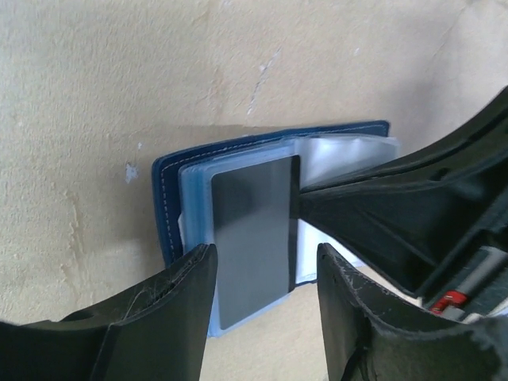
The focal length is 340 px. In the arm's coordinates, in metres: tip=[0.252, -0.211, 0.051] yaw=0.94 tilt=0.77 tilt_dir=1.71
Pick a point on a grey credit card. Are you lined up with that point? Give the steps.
Grey credit card: pixel (254, 190)
Where the gripper would land if lowered straight down: (242, 233)
Error right in the image: about 0.007 m
Error up in the image: about 0.020 m
Image right, in the arm's axes = (cos(yaw), sin(yaw)) = (cos(0.94), sin(0.94)) = (0.590, 0.808)
Image up, in the arm's axes = (-sin(yaw), cos(yaw)) = (-0.808, 0.590)
Move = error right * image right + error up * image up = 0.007 * (0.590, 0.808) + 0.020 * (-0.808, 0.590) = (-0.012, 0.017) m
New position = tip + move = (0.252, -0.211) + (-0.012, 0.017) = (0.240, -0.194) m
Distance to move = sqrt((-0.012)^2 + 0.017^2) = 0.021 m
Lined up (within 0.02 m)? 0.021 >= 0.02, so no
